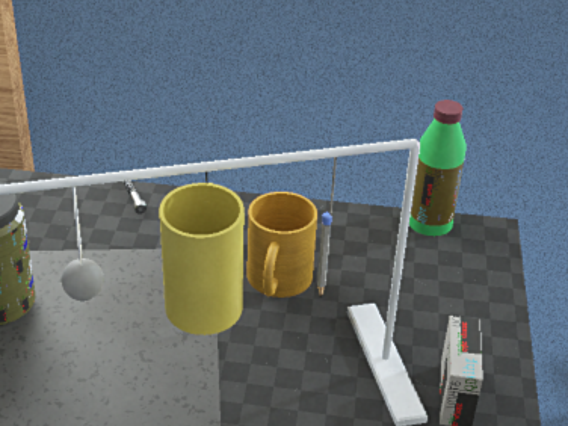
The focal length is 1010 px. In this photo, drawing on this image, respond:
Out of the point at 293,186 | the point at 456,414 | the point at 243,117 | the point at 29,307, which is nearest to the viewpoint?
the point at 456,414

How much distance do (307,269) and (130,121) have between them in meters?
1.659

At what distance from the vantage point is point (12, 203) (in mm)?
990

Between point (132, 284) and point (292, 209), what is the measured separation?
0.642 feet

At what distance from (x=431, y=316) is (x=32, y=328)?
423 millimetres

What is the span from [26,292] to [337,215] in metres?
0.389

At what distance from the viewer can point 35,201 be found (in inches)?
48.18

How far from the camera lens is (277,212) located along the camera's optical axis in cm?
112.2

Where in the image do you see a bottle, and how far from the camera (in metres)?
[438,171], 1.146 metres

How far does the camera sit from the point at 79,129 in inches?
103.71

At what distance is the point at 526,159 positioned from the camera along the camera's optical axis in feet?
8.516

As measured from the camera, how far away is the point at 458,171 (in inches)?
45.44

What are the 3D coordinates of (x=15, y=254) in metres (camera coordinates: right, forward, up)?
(-0.271, 1.006, -0.042)

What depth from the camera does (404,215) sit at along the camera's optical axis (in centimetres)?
90.9

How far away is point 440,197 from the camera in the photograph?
3.828 feet

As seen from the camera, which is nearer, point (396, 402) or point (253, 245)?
point (396, 402)

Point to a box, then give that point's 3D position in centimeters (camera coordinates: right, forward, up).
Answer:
(461, 372), at (16.1, 93.5, -14.5)

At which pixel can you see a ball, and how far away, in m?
(82, 280), 0.850 m

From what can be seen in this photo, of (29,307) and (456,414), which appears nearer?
(456,414)

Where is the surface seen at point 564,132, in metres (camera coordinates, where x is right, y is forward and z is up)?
(0.731, 2.703, 0.212)
